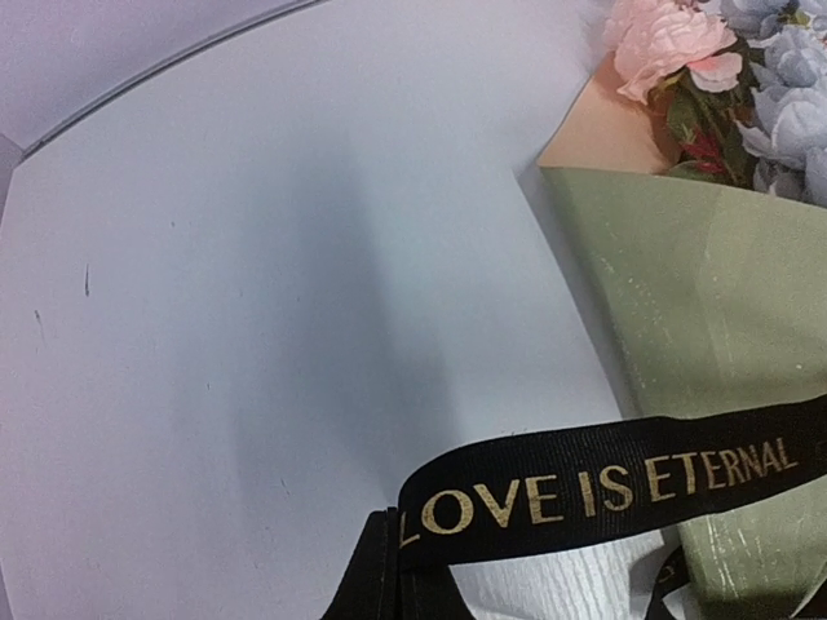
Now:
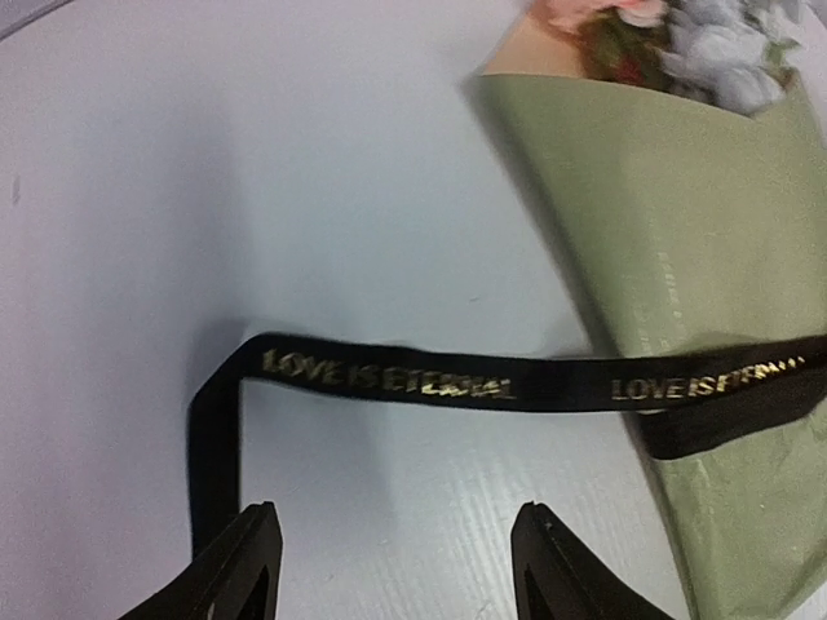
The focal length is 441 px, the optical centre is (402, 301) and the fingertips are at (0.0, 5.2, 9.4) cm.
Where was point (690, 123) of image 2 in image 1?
[775, 225]
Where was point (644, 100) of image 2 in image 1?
[722, 199]
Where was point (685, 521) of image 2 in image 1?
out of view
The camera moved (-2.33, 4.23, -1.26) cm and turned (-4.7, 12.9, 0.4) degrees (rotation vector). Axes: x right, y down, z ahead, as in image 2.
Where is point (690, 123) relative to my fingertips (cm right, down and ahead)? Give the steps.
In image 1: (775, 225)
Lens distortion: too large to triangulate
Depth ≈ 16.5 cm
Right of the camera ≈ 13.6 cm
Down from the camera ≈ -8.4 cm
From the fingertips = (right, down, depth) − fingertips = (13.6, -8.4, 16.5) − (0.0, 5.2, 9.4) = (13.6, -13.6, 7.1) cm
Between the fingers? no
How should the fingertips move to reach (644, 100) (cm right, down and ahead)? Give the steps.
In image 1: (722, 199)
Lens distortion: too large to triangulate
Depth ≈ 17.3 cm
Right of the camera ≈ 11.5 cm
Down from the camera ≈ -9.6 cm
From the fingertips = (right, down, depth) − fingertips = (11.5, -9.6, 17.3) − (0.0, 5.2, 9.4) = (11.5, -14.8, 7.9) cm
Between the fingers? no
